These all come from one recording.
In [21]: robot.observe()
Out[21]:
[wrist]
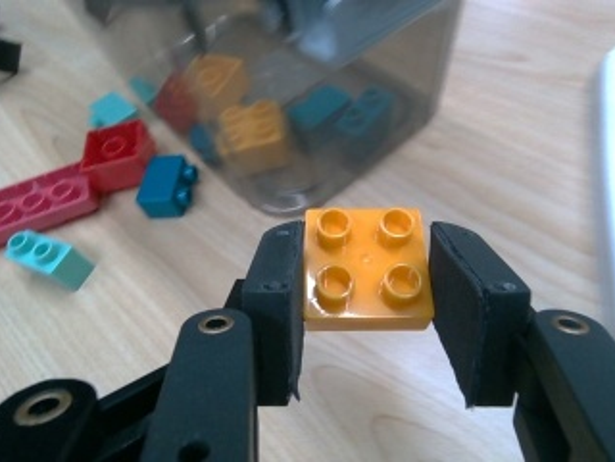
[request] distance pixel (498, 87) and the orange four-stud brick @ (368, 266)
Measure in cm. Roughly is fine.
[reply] About 19 cm
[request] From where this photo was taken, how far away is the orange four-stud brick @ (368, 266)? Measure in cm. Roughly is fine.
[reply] About 10 cm
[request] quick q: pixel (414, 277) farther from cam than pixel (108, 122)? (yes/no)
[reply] No
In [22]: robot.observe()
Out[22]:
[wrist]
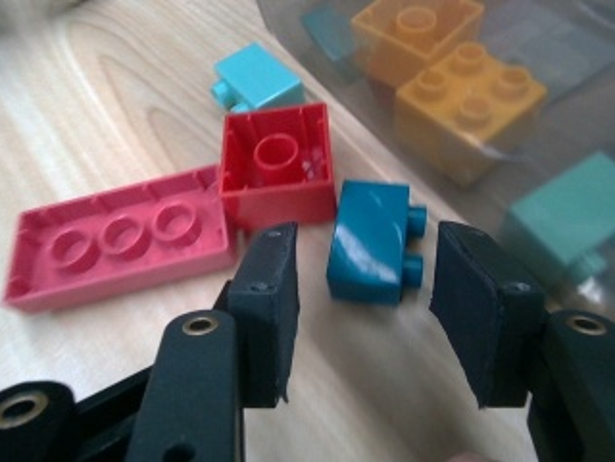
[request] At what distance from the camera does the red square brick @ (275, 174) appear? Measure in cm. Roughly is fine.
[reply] About 12 cm
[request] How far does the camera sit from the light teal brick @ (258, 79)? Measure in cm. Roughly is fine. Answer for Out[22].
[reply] About 15 cm
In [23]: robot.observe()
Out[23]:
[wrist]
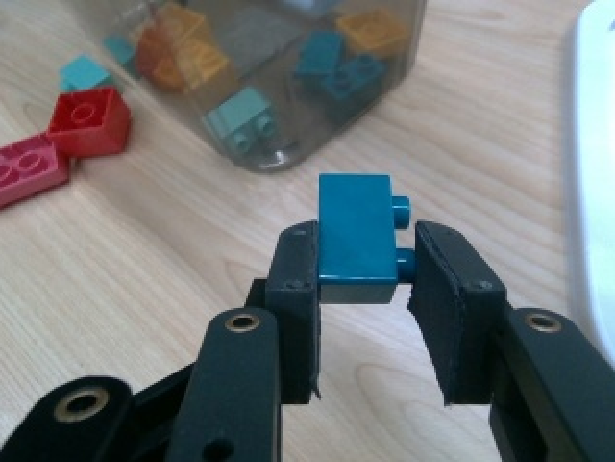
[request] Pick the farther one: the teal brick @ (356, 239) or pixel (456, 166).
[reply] Pixel (456, 166)
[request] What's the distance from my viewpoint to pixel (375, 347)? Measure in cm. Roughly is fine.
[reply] About 17 cm
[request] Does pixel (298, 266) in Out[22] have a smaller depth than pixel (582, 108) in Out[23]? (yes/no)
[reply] Yes
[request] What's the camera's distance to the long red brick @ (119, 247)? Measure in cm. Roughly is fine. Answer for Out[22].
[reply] About 13 cm
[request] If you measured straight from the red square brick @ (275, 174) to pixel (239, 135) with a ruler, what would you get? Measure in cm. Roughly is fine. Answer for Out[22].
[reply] About 2 cm
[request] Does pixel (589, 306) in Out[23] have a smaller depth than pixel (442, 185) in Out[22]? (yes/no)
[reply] No
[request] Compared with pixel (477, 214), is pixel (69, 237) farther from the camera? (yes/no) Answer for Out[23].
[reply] Yes
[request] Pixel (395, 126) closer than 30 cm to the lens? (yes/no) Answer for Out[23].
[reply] Yes
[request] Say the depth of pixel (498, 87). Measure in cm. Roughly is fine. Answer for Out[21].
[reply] About 24 cm
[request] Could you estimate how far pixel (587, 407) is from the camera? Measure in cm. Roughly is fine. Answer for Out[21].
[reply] About 5 cm
